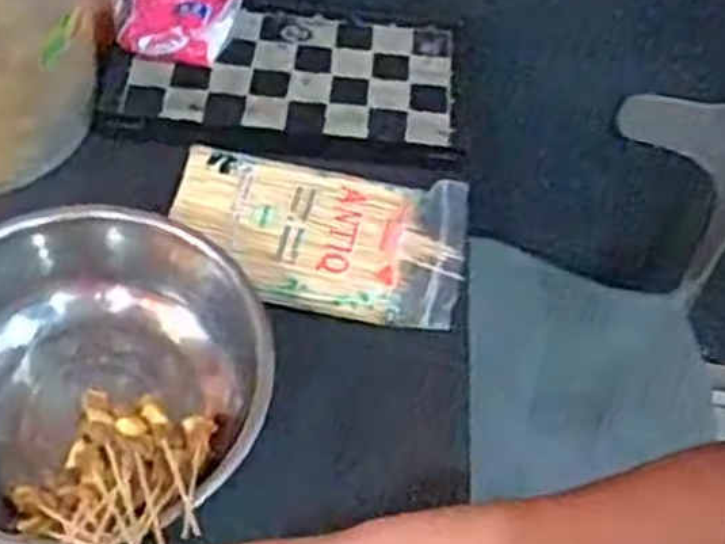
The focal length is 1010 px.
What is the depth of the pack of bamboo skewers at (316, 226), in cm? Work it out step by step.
Endpoints: (167, 215), (466, 255)
Physical size ~ 27.1 cm
Size in pixels = sqrt((466 - 167)**2 + (255 - 215)**2) = 302 px
Distance from the camera = focal length * physical size / size in pixels = 1010 * 27.1 / 302 = 90.6 cm
